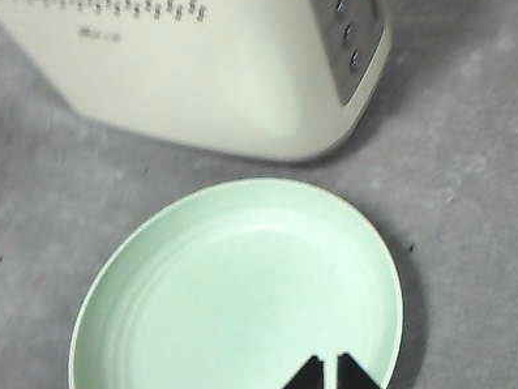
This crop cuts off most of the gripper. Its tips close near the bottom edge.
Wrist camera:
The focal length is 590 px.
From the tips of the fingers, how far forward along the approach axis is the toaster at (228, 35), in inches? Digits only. 8.8
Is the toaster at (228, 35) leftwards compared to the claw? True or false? true
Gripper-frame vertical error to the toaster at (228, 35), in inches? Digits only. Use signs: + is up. 2.2
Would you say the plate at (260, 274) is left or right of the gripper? left
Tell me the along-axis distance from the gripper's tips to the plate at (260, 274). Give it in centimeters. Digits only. 23.9
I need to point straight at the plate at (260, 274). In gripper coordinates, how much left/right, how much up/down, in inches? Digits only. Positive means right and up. -1.7, -3.6
